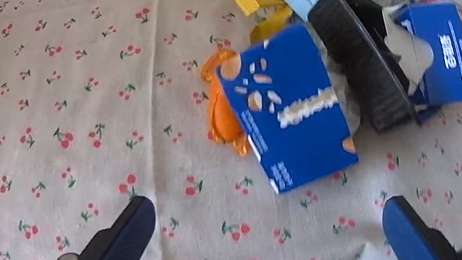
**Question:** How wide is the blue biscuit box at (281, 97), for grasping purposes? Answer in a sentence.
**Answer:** The blue biscuit box at (281, 97) is roughly 5.7 cm across.

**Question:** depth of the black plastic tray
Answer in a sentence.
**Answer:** The black plastic tray is at a depth of 16.4 cm.

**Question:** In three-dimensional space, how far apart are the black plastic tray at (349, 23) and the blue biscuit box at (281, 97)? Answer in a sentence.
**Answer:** The actual distance between the black plastic tray at (349, 23) and the blue biscuit box at (281, 97) is close to 6.2 cm.

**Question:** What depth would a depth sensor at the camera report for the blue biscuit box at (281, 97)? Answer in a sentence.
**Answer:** In camera coordinates, the blue biscuit box at (281, 97) has a depth of 16.5 cm.

